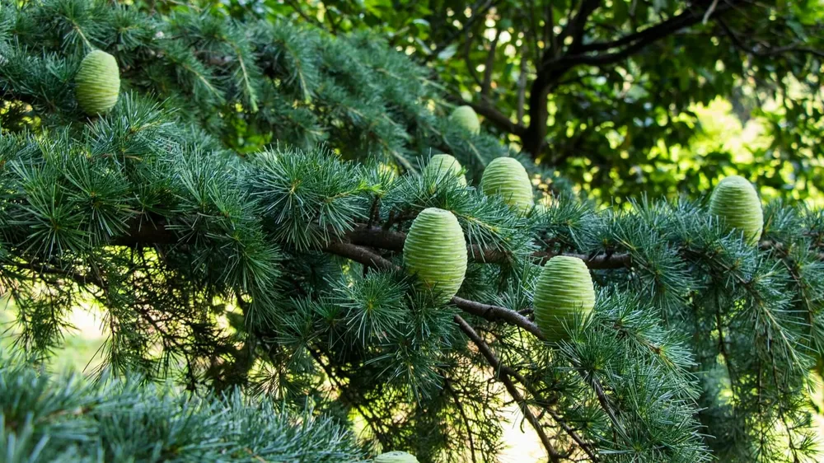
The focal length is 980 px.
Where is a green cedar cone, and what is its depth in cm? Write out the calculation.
Pixel: (437, 252)
Endpoints: (428, 208), (447, 301)
Size in pixels = √((447 − 428)² + (301 − 208)²) = 95 px
Actual size ≈ 8.8 cm
Depth = focal length × actual size ÷ size in pixels = 980 × 8.8 ÷ 95 = 90.8 cm
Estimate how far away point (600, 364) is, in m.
0.854
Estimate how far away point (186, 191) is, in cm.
93.1
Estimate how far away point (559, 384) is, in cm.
90.7
